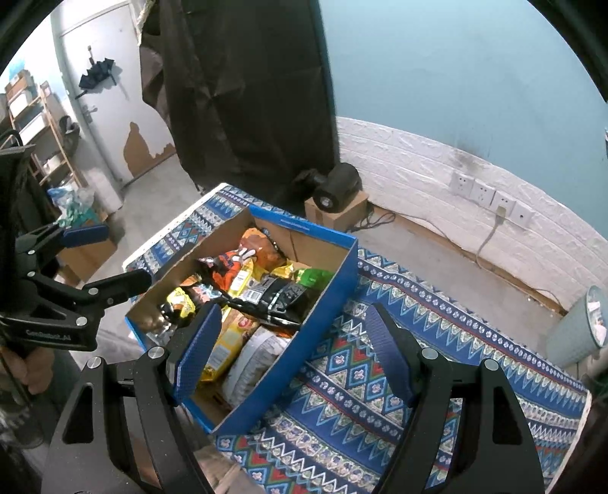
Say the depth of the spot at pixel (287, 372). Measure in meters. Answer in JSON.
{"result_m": 0.262}
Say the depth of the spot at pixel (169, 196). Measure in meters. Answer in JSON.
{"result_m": 1.582}
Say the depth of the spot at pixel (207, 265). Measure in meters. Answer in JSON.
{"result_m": 0.367}
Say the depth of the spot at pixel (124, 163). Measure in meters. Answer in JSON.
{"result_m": 1.867}
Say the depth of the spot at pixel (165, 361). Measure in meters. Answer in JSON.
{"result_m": 0.069}
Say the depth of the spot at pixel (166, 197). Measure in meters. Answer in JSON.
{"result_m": 1.583}
